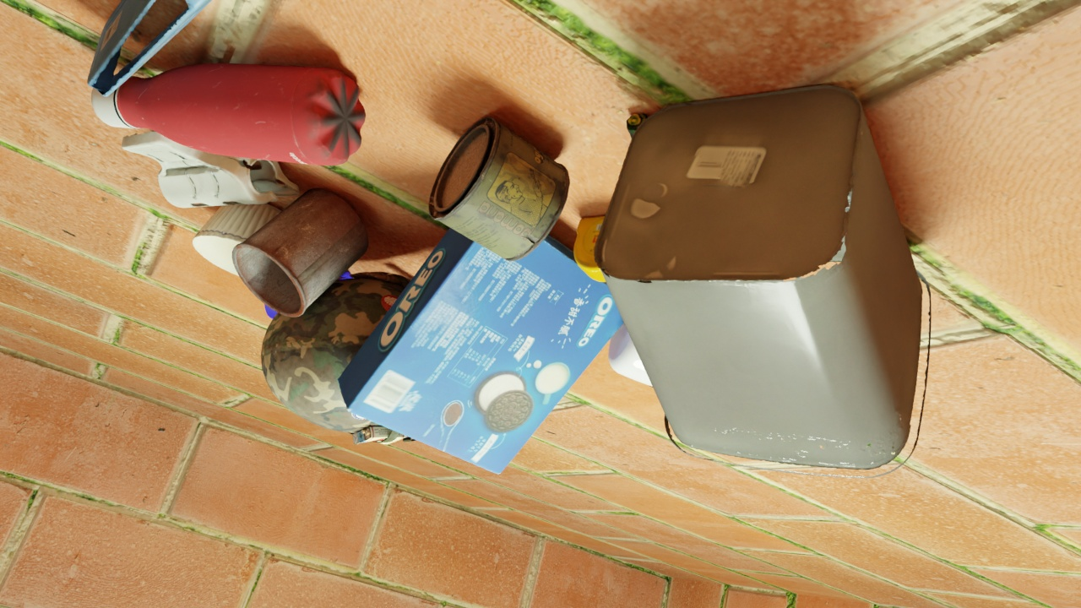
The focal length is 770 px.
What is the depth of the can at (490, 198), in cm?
61.2
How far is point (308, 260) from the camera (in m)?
0.747
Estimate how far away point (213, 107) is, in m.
0.590
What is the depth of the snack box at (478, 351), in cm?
76.1
